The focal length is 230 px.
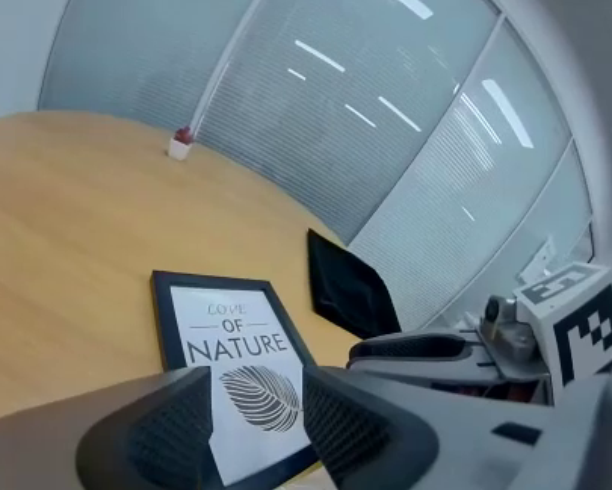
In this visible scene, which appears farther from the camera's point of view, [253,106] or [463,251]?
[463,251]

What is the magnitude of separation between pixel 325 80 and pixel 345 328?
112.7 centimetres

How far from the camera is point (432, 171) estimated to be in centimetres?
126.9

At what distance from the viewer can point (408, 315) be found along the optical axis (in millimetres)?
1779

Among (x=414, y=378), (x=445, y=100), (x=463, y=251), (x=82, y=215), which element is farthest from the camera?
(x=463, y=251)

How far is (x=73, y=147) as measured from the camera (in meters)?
0.276

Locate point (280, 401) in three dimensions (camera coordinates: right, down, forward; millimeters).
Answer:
(-17, 135, 172)

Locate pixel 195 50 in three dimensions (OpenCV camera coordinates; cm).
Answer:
(-47.9, -95.6, 83.2)

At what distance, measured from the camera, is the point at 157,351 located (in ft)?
0.476

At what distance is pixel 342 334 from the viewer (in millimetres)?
335

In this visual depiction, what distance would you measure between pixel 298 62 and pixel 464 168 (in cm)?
111.1

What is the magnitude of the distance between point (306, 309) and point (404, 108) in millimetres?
1228

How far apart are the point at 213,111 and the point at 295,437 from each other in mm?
1254

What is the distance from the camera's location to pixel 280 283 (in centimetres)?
34.4

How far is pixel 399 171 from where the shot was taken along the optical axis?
4.099 feet

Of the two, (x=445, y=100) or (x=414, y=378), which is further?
(x=445, y=100)

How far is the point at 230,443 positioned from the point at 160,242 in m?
0.233

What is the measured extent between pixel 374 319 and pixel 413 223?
116.6 centimetres

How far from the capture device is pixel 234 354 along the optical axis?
18.2 centimetres

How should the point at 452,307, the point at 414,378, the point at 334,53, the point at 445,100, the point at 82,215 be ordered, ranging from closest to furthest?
the point at 414,378, the point at 82,215, the point at 334,53, the point at 445,100, the point at 452,307

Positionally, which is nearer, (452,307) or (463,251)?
(463,251)

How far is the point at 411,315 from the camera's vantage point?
1787 mm

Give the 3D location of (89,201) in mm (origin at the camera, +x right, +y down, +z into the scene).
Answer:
(-275, -62, 213)
